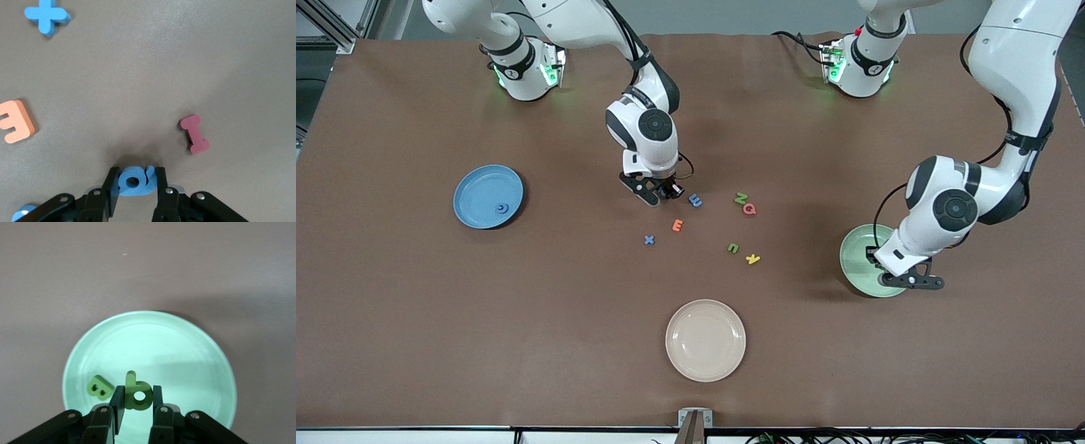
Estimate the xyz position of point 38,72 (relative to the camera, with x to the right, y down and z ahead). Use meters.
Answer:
(-0.089, -0.032, 0.144)

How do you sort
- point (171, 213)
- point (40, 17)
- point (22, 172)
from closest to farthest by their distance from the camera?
point (171, 213) → point (40, 17) → point (22, 172)

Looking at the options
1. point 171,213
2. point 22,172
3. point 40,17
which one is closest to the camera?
point 171,213

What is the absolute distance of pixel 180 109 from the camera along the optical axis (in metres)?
0.154

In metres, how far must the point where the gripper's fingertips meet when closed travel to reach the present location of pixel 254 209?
0.117

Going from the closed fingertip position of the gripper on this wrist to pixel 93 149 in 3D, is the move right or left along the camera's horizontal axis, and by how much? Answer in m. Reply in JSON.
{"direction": "left", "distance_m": 0.037}

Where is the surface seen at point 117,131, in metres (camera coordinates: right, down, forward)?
(-0.027, 0.017, 0.153)

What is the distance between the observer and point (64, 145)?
0.152 m

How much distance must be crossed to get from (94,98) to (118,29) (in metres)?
0.059

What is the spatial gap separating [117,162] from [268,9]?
181 mm

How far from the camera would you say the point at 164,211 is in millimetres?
90

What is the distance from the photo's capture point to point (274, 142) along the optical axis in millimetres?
162

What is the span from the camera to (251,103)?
157 mm

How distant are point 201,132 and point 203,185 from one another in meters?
0.050

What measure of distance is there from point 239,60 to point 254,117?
0.173 feet

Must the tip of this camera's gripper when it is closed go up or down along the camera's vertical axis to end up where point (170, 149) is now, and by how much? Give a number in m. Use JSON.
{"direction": "up", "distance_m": 0.026}

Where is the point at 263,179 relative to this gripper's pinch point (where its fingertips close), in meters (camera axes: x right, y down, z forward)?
(0.118, 0.004, 0.002)

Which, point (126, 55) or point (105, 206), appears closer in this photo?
point (105, 206)

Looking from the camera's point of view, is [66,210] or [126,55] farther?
[126,55]

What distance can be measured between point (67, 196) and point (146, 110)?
0.084 metres

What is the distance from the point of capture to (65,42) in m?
0.142

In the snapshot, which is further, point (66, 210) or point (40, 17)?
point (40, 17)

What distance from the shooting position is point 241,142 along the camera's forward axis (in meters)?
0.161

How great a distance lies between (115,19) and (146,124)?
0.089 metres

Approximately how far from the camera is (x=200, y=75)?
15.1cm

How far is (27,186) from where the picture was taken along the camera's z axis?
15.4 cm

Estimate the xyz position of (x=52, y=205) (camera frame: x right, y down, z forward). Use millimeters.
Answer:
(-56, 54, 102)
